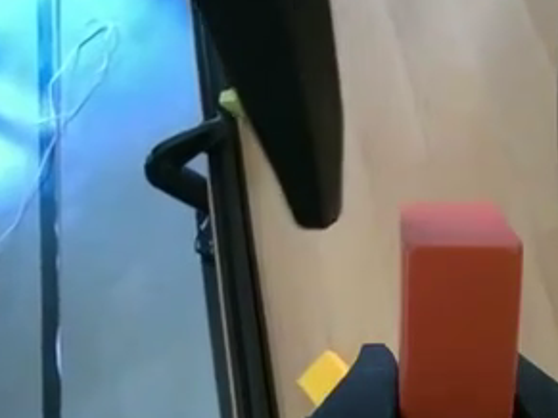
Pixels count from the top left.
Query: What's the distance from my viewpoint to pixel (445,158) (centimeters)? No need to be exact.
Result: 40 cm
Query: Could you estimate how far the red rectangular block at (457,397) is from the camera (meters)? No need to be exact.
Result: 0.08 m
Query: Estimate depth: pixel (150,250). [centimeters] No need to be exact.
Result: 180 cm
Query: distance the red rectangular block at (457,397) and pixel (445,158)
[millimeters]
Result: 344 mm
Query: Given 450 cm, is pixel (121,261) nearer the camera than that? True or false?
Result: true
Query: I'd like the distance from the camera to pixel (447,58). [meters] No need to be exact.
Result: 0.43 m
